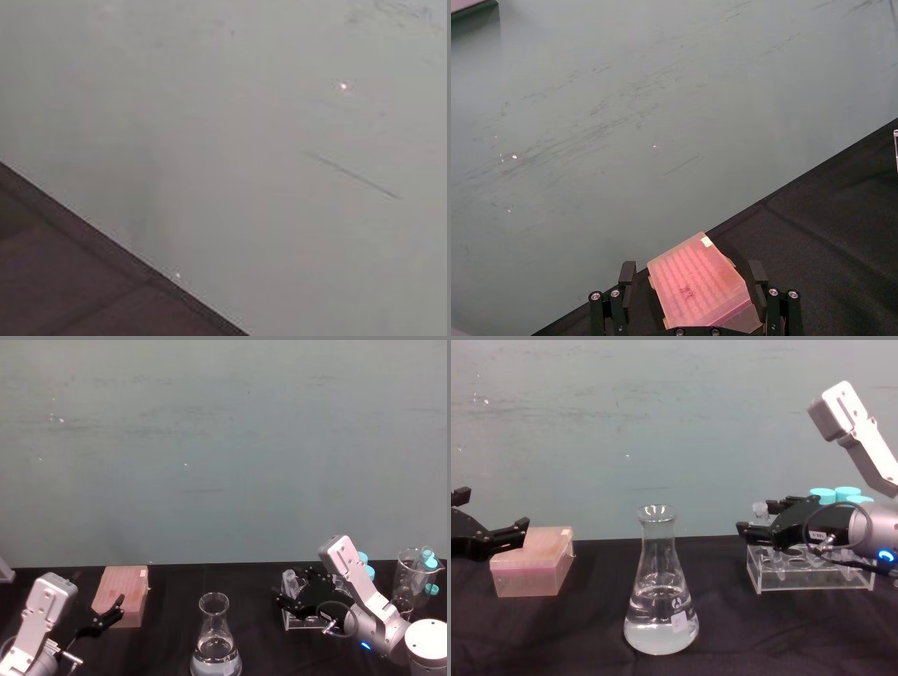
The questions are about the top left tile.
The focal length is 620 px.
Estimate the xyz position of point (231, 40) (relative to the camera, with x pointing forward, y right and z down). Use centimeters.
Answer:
(74.2, 0.9, -14.8)

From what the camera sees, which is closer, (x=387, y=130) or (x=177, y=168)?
(x=387, y=130)

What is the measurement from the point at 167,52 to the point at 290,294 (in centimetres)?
34.4

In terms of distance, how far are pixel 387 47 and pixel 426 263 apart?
232mm

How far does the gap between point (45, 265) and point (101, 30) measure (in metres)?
0.532

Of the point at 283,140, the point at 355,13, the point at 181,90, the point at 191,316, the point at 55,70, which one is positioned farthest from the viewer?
the point at 55,70

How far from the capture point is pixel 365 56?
2.168 feet

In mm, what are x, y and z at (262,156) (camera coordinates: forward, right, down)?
(757, 45, -12)

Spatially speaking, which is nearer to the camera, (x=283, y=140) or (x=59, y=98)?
(x=283, y=140)

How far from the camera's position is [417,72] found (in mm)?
634

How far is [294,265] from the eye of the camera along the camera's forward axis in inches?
30.20

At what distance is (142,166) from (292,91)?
25.8 cm

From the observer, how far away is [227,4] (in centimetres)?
73.6

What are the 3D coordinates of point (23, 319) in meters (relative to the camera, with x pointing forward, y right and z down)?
(0.333, -0.112, 0.085)

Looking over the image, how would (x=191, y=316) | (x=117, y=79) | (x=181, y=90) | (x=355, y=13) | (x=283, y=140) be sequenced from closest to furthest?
(x=191, y=316)
(x=355, y=13)
(x=283, y=140)
(x=181, y=90)
(x=117, y=79)

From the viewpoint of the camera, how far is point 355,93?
26.54 inches

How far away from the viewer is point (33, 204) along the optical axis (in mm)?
433

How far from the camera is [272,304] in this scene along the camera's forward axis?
2.630ft

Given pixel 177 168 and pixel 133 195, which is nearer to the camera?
pixel 177 168

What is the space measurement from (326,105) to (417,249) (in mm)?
186

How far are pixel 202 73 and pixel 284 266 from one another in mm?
260

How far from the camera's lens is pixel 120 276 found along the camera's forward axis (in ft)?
1.280

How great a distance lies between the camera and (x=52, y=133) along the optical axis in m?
0.952
